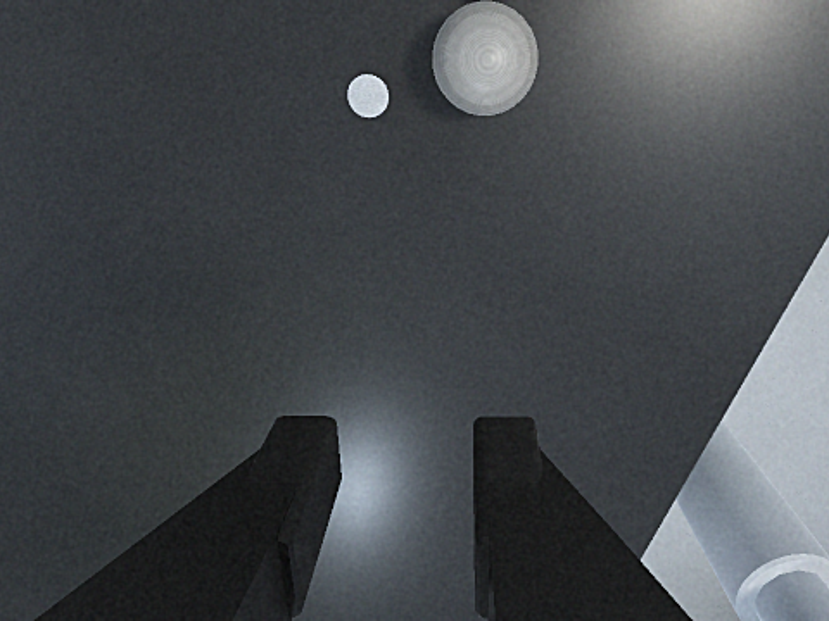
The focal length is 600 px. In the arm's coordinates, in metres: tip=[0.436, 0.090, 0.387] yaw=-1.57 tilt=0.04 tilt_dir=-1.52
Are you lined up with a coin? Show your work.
Coin: pixel (368, 95)
Going straight down, the gripper lands at: (432, 173)
Error right in the image ≈ -0.037 m
Error up in the image ≈ 0.046 m
Image right, in the arm's axes = (cos(yaw), sin(yaw)) = (cos(-1.57), sin(-1.57)) = (0.001, -1.000)
Image up, in the arm's axes = (-sin(yaw), cos(yaw)) = (1.000, 0.001)
Move = error right * image right + error up * image up = -0.037 * (0.001, -1.000) + 0.046 * (1.000, 0.001) = (0.046, 0.037) m
Target = tip + move = (0.436, 0.090) + (0.046, 0.037) = (0.482, 0.127) m
Distance to move = sqrt(0.046^2 + 0.037^2) = 0.059 m
Lined up (within 0.02 m)? 0.059 >= 0.02, so no
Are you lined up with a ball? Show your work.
Ball: pixel (484, 57)
Going straight down, the gripper lands at: (432, 173)
Error right in the image ≈ 0.027 m
Error up in the image ≈ 0.066 m
Image right, in the arm's axes = (cos(yaw), sin(yaw)) = (cos(-1.57), sin(-1.57)) = (0.001, -1.000)
Image up, in the arm's axes = (-sin(yaw), cos(yaw)) = (1.000, 0.001)
Move = error right * image right + error up * image up = 0.027 * (0.001, -1.000) + 0.066 * (1.000, 0.001) = (0.066, -0.027) m
Target = tip + move = (0.436, 0.090) + (0.066, -0.027) = (0.502, 0.063) m
Distance to move = sqrt(0.066^2 + (-0.027)^2) = 0.071 m
Lined up (within 0.02 m)? 0.071 >= 0.02, so no
